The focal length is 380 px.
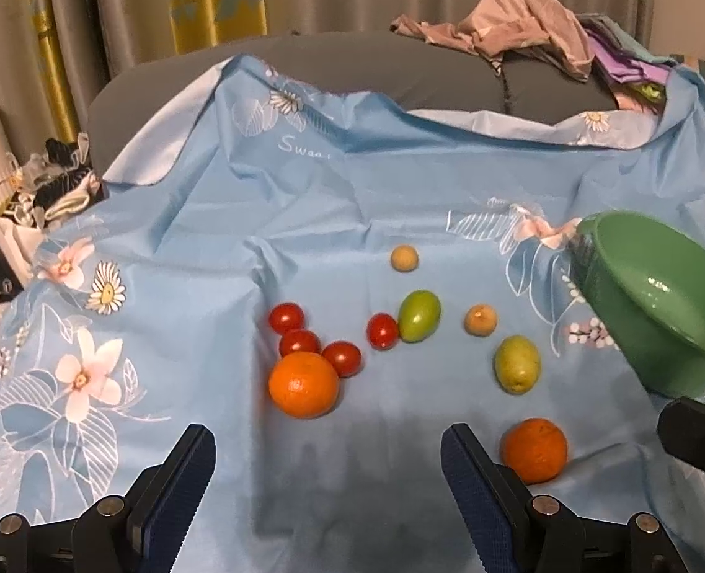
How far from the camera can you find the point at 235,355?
263 millimetres

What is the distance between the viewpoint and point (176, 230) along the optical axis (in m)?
0.42

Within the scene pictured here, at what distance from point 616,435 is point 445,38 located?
2.230ft

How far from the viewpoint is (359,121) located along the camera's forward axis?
56.7 cm

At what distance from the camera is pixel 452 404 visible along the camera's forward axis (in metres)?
0.26

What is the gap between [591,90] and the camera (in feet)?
1.96

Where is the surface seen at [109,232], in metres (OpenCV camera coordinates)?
(-0.311, -0.079, 0.420)

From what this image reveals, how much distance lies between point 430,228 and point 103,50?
1053 millimetres

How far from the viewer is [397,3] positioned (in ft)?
2.77

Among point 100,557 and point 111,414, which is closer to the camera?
point 100,557

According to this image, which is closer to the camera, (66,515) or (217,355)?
(66,515)

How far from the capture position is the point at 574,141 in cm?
58.8

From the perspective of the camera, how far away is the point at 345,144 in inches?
23.59

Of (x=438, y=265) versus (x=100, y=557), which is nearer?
(x=100, y=557)

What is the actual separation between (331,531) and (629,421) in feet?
0.71

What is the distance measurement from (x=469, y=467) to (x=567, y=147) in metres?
0.70

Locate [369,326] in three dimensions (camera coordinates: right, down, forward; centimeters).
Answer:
(1.3, 3.1, 29.3)

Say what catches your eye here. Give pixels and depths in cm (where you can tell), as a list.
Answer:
- yellow-green fruit (517, 364): 24.9 cm
- light blue flowered cloth (222, 251): 35.0 cm
- green tomato (419, 314): 29.2 cm
- smaller orange (534, 449): 19.2 cm
- empty green bowl (663, 301)
- large orange (303, 386): 23.1 cm
